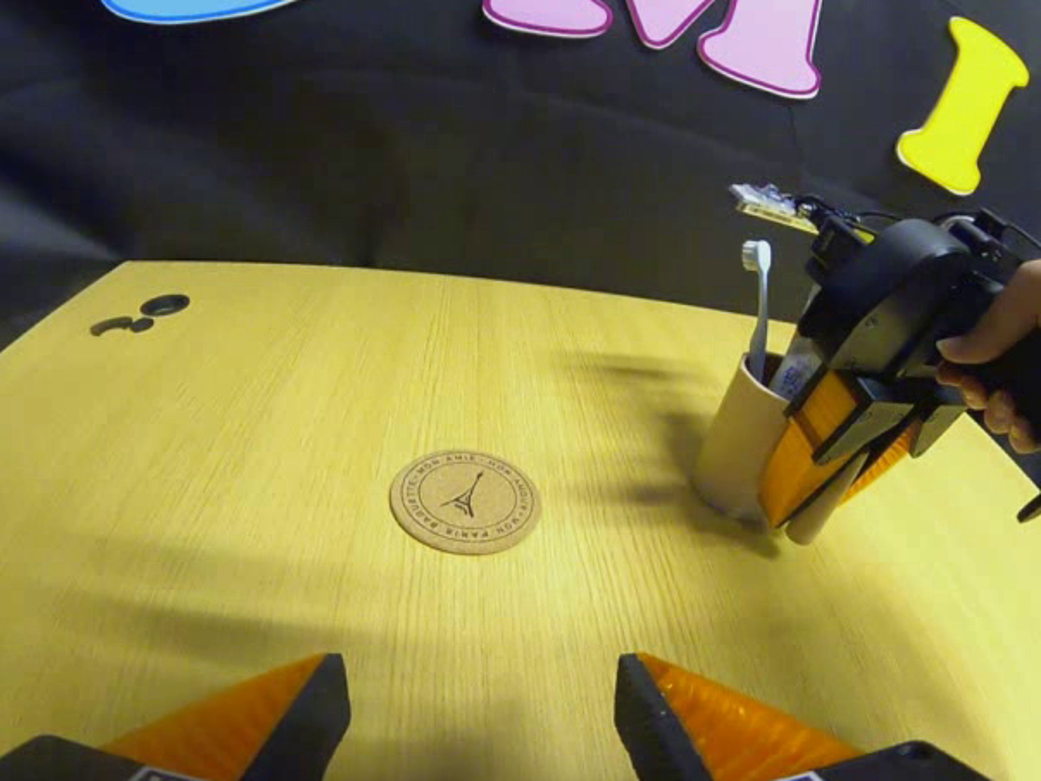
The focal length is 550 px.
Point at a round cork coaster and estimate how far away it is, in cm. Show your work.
Location: (466, 499)
Edge pixels: (390, 502), (540, 502)
Span in pixels = 540 − 390 = 150 px
Physical span ≈ 9.0 cm
Distance = focal length × physical span / span in pixels = 550 × 9.0 / 150 = 33.0 cm
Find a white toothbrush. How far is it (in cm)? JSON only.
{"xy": [757, 257], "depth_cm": 29.7}
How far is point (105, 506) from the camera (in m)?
0.273
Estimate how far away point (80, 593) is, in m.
0.221
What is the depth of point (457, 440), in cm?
37.6
